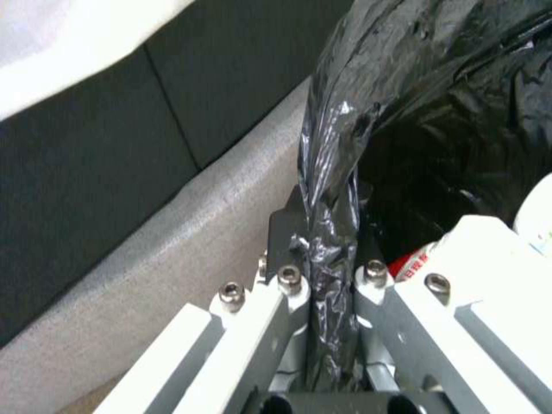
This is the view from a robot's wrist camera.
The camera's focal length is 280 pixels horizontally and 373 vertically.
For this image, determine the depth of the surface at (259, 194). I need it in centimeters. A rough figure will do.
27 centimeters.
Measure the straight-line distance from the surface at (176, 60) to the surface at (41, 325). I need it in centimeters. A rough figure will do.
19 centimeters.
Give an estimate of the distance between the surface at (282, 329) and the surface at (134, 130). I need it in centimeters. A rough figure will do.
16 centimeters.
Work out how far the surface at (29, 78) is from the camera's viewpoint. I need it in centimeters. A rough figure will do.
14 centimeters.
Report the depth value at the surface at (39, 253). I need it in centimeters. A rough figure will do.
19 centimeters.
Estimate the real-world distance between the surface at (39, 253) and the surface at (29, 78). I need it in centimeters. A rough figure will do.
10 centimeters.
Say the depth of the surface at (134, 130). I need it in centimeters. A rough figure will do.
19 centimeters.
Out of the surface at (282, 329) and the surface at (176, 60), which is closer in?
The surface at (282, 329).
